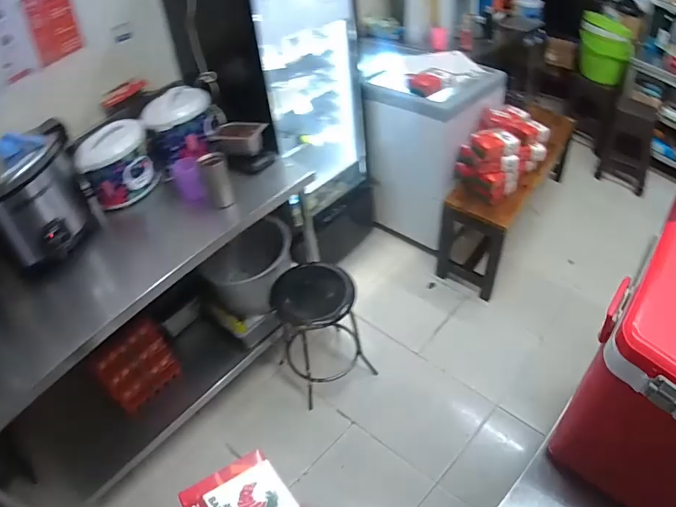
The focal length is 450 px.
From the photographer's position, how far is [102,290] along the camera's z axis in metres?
1.36

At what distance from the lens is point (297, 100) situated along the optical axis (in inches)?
68.29

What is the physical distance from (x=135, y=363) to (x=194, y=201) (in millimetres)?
603

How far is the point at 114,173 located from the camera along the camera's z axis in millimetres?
1350

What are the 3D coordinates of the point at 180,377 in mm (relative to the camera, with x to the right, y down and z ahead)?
(-633, 485, 1673)

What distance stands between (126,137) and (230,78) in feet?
1.37

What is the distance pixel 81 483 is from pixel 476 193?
2007 mm

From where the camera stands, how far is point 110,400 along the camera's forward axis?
1499 mm

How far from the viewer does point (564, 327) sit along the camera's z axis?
1.78 meters

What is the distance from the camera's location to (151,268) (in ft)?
4.67

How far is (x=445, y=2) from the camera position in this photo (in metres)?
2.08

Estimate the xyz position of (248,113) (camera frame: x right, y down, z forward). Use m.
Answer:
(-0.336, -0.531, 1.627)

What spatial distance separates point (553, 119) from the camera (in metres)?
2.02

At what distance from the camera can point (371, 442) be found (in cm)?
153.4

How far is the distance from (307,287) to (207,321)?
0.52 meters

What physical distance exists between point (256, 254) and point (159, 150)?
1.842 feet

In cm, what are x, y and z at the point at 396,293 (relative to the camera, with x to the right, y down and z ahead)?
(26.1, 17.8, 199.0)
